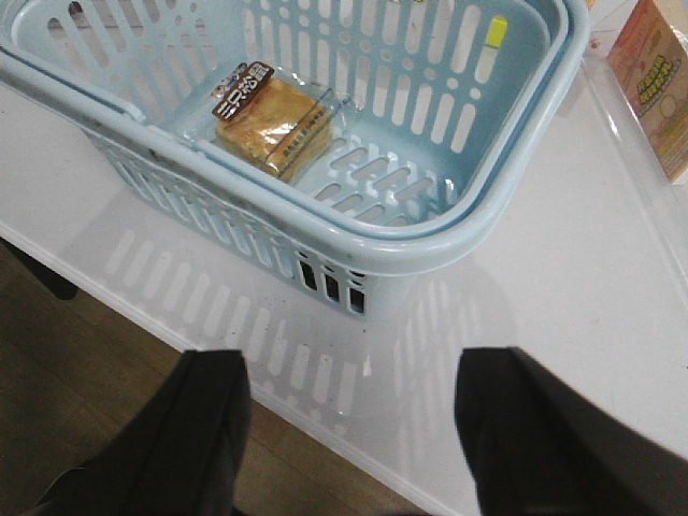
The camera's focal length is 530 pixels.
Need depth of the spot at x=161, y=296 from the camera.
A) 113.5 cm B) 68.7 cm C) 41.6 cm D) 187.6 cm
C) 41.6 cm
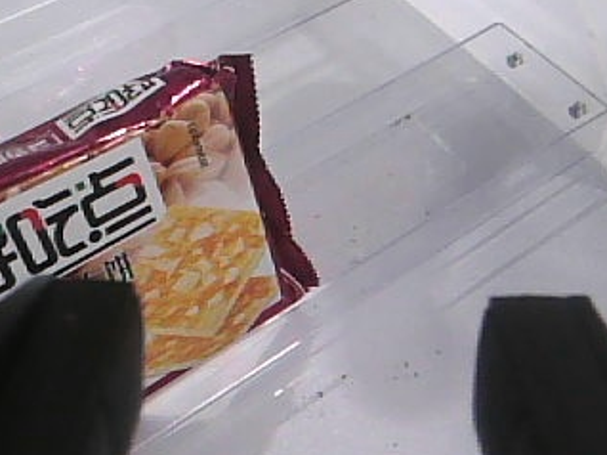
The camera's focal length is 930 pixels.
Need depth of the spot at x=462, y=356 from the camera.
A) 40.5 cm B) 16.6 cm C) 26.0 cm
A) 40.5 cm
